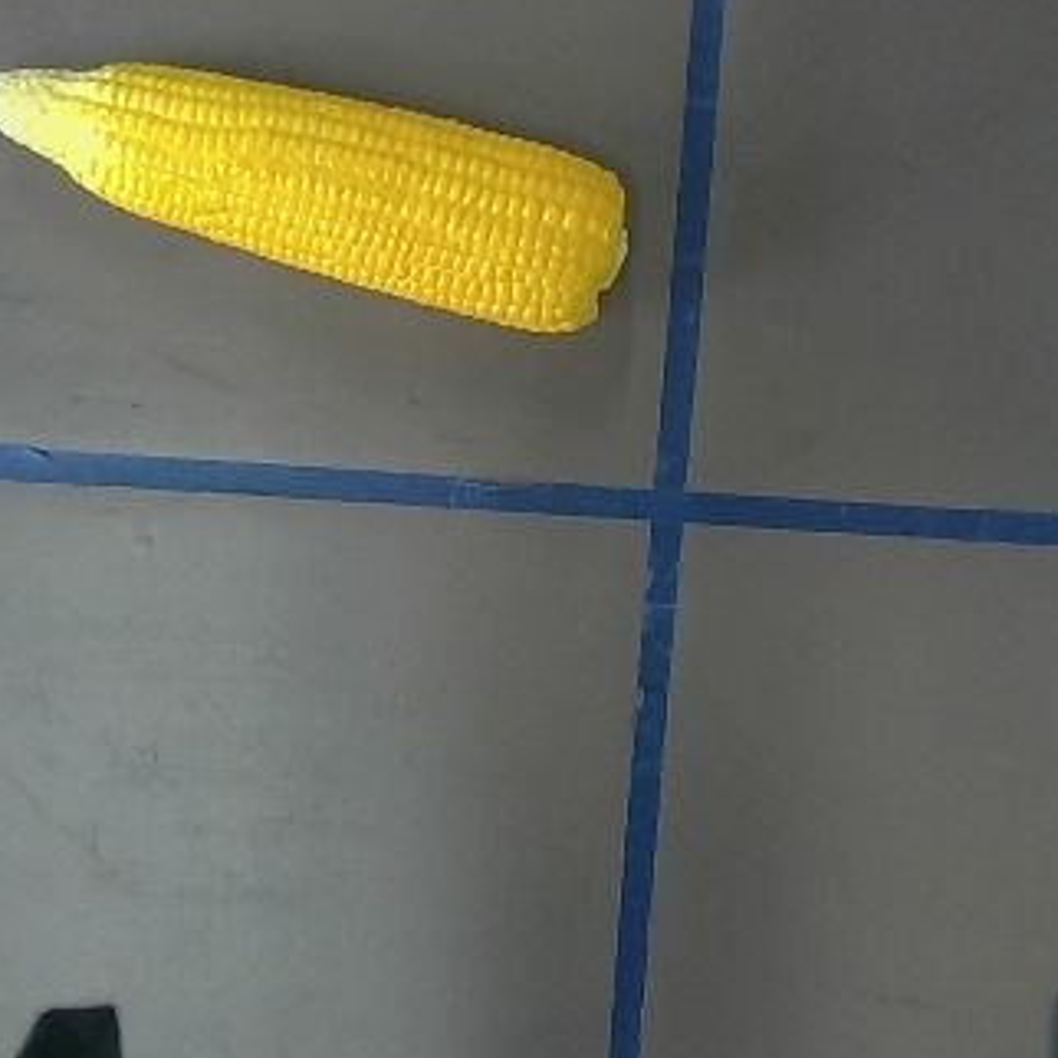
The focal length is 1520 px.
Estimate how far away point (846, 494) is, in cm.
46.4
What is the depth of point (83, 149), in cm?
41.2
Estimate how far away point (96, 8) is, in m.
0.443
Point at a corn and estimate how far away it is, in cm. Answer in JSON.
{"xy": [435, 211], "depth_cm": 40.7}
